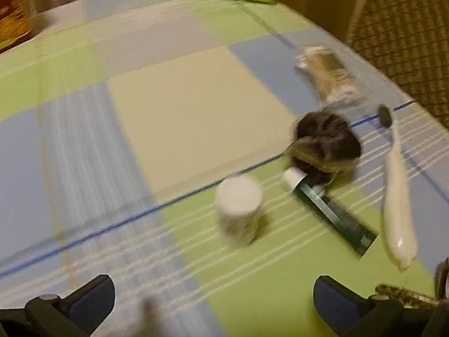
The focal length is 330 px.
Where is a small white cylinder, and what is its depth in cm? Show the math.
Pixel: (239, 195)
Edges: (216, 207), (259, 213)
Apparent size = sqrt((259 - 216)^2 + (213 - 207)^2) = 43 px
Real size: about 2.5 cm
Depth = focal length * real size / apparent size = 330 * 2.5 / 43 = 19.2 cm
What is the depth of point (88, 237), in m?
0.218
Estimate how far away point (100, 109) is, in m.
0.292
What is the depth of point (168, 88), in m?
0.311
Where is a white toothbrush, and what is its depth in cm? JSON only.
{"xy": [401, 235], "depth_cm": 20.5}
